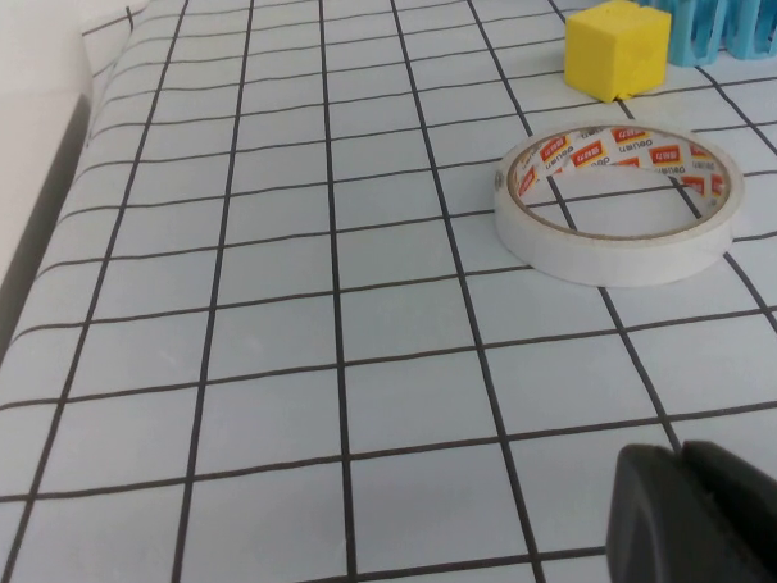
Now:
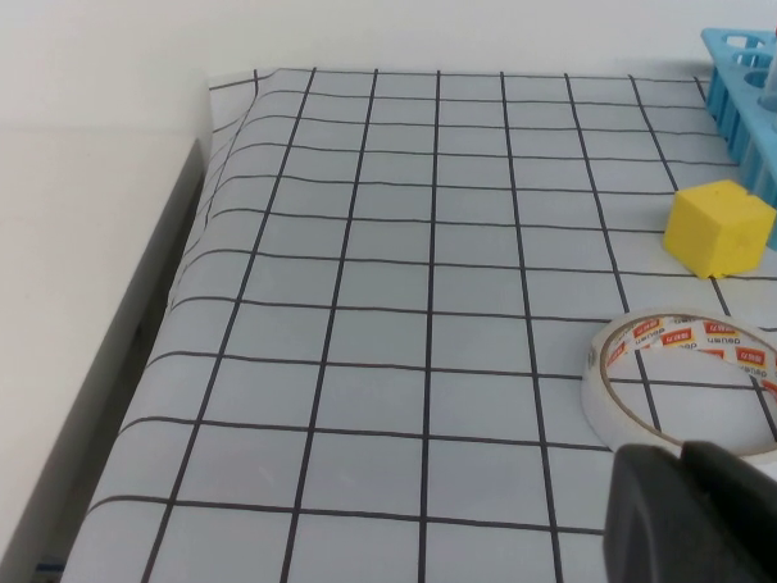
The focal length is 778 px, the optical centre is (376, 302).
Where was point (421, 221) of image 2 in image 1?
[313, 104]
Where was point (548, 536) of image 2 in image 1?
[474, 355]
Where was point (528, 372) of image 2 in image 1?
[439, 215]
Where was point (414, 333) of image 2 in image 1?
[316, 204]
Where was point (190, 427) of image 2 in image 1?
[79, 330]
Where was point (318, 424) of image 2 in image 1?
[220, 302]
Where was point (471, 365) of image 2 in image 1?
[378, 221]
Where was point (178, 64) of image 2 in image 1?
[46, 15]
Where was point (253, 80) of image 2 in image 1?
[126, 17]
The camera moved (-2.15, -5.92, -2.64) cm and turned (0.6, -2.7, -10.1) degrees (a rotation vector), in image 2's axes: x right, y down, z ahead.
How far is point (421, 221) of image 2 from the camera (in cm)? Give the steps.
Same point in image 1: (313, 104)
Lens distortion: small
Without the rotation = (313, 104) rotated by (-0.6, 2.7, 10.1) degrees = (385, 108)
Disparity in y = 108 − 221 = -113 px
Pixels from centre = 108 − 302 = -194 px
Depth = (focal length × move down − pixels from centre × move ahead) ÷ disparity = (778 × (-5.92) − (-194) × (-2.64)) ÷ (-113) = (-4605.76 − 512.16) ÷ (-113) = -5117.92 ÷ (-113) = 45.3 cm
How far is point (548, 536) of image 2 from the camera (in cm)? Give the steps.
Same point in image 1: (474, 355)
Lens distortion: small
Without the rotation = (474, 355) rotated by (-0.6, 2.7, 10.1) degrees = (500, 383)
Disparity in y = 383 − 536 = -153 px
Pixels from centre = 383 − 302 = 81 px
Depth = (focal length × move down − pixels from centre × move ahead) ÷ disparity = (778 × (-5.92) − 81 × (-2.64)) ÷ (-153) = (-4605.76 − (-213.84)) ÷ (-153) = -4391.92 ÷ (-153) = 28.7 cm
